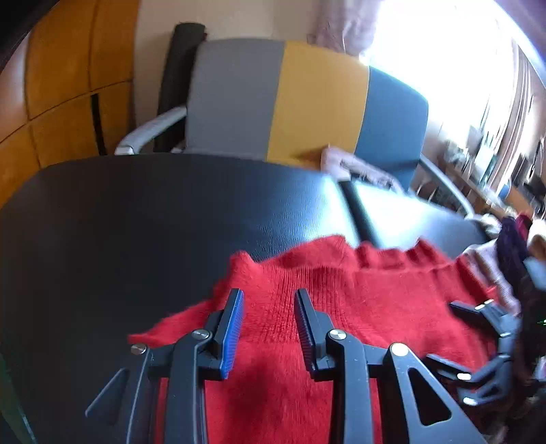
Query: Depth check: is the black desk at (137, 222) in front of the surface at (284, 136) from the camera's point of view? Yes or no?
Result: Yes.
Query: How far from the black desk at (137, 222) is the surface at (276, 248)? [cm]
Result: 19cm.
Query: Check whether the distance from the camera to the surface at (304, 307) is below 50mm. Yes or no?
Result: No.
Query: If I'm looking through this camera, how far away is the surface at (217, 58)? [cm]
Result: 64cm.
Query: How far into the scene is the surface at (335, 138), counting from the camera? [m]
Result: 0.83m.
